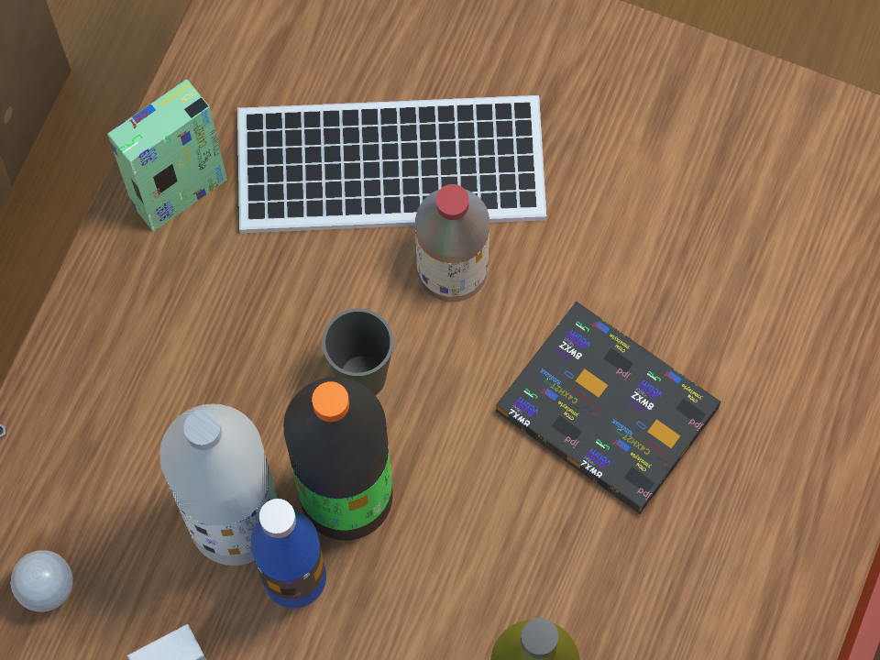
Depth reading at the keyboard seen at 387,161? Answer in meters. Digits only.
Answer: 2.35
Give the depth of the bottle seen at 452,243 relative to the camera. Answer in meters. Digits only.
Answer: 2.19
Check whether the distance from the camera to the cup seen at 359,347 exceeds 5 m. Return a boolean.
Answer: false
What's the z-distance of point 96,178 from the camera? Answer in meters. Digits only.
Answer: 3.24
